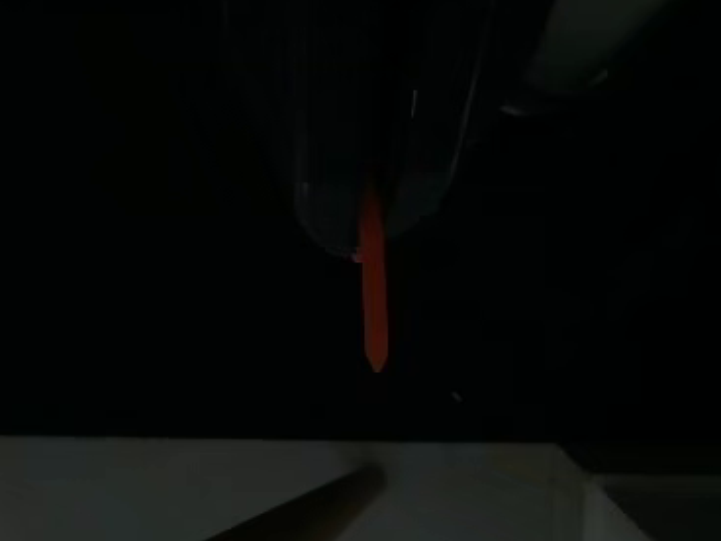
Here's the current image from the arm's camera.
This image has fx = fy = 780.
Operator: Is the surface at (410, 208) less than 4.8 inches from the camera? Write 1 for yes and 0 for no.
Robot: 1
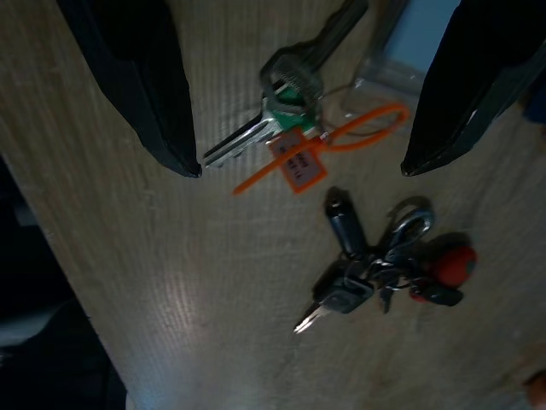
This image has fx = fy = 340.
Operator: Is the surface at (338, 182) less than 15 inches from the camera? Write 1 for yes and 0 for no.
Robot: 1
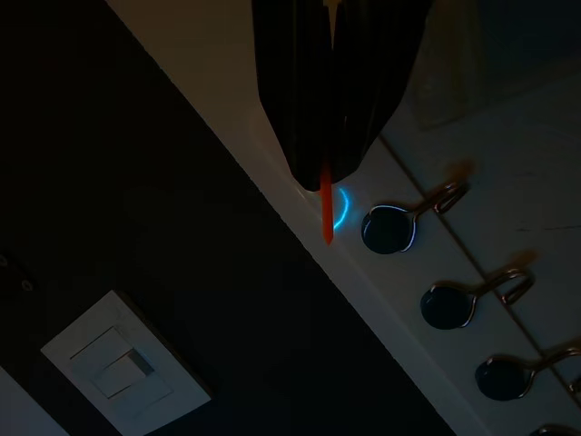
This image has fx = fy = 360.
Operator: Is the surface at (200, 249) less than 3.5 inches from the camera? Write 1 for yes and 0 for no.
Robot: 0
